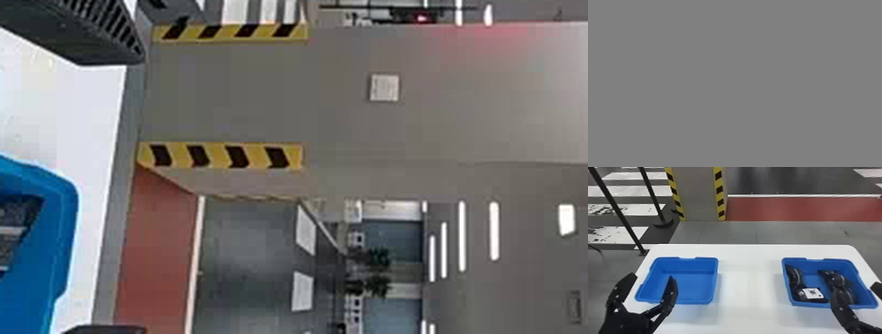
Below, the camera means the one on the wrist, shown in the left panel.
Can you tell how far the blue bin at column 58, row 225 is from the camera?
51 centimetres
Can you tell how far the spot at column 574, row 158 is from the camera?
193 centimetres
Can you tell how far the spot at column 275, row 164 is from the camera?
218 centimetres
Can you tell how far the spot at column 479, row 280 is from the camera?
678 centimetres
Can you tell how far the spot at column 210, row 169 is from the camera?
230 centimetres
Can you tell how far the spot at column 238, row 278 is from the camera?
414 centimetres
